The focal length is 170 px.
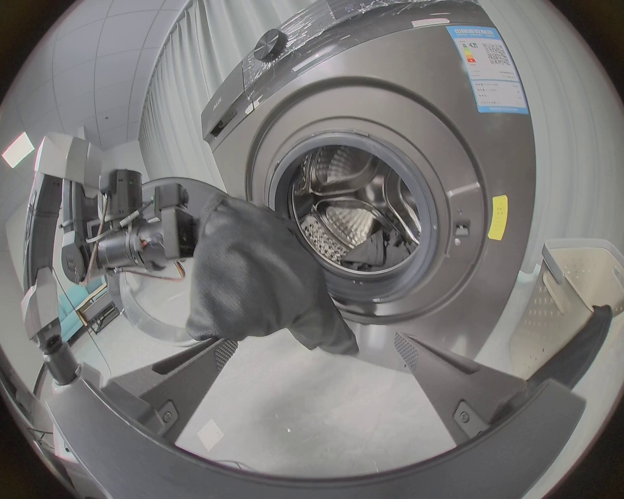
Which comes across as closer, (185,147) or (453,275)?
(453,275)

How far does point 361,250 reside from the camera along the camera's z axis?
0.47m

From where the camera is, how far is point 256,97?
221 mm

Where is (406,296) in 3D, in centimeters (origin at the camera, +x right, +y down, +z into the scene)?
(16.7, 8.5, 27.5)

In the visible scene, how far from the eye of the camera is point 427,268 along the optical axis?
0.746 ft

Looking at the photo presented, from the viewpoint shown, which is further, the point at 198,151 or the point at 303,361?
the point at 198,151

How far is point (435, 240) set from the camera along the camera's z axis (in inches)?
7.94

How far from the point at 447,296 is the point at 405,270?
0.287ft

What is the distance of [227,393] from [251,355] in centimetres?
18.4

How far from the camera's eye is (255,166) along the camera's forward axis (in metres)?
0.33

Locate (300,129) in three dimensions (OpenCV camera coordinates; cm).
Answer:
(-2.1, -19.0, 23.4)

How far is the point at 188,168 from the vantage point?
1.41 m

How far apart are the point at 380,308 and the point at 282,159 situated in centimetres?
34.3

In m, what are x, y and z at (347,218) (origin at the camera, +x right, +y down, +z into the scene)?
(0.126, -0.113, 0.607)

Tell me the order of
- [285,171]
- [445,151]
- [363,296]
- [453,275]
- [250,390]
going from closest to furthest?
[445,151] → [453,275] → [285,171] → [363,296] → [250,390]

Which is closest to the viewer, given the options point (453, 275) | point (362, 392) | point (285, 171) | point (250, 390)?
point (453, 275)

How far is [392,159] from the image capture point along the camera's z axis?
18.5cm

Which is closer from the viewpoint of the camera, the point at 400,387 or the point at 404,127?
the point at 404,127

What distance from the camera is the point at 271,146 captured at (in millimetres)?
279

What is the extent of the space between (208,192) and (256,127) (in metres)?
0.17

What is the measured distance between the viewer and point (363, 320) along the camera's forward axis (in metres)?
0.36

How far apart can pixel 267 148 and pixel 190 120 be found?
1570 millimetres

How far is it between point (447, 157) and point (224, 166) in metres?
0.45
